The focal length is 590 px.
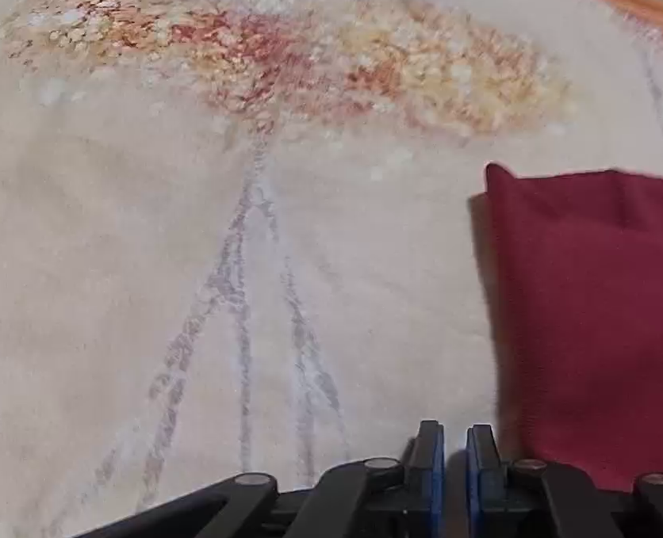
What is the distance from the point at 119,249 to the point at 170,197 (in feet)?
0.091

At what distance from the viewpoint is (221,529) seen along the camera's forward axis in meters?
0.077

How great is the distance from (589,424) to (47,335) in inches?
6.17

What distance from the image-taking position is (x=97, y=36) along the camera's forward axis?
0.792ft

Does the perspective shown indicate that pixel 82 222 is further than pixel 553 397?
Yes

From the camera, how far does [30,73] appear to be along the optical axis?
223 millimetres

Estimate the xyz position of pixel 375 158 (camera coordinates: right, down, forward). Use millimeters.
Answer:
(16, -42, 220)

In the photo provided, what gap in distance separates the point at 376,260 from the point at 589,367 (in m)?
0.074

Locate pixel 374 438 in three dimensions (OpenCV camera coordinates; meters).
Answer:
(0.010, 0.043, 0.145)

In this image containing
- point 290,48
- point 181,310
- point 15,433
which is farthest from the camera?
point 290,48

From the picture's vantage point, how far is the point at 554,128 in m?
0.267

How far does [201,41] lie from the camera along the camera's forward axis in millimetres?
252

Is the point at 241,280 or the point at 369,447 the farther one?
the point at 241,280

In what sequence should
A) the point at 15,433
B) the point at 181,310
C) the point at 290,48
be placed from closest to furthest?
1. the point at 15,433
2. the point at 181,310
3. the point at 290,48

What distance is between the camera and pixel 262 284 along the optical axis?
0.575 feet

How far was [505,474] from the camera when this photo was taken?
0.338 ft

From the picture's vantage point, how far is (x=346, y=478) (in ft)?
0.315

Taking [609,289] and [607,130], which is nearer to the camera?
[609,289]

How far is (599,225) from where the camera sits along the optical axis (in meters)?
0.201

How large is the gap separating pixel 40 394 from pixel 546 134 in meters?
0.236

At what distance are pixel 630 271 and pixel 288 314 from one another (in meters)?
0.118

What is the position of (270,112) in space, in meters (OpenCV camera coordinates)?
(-0.026, -0.062, 0.229)
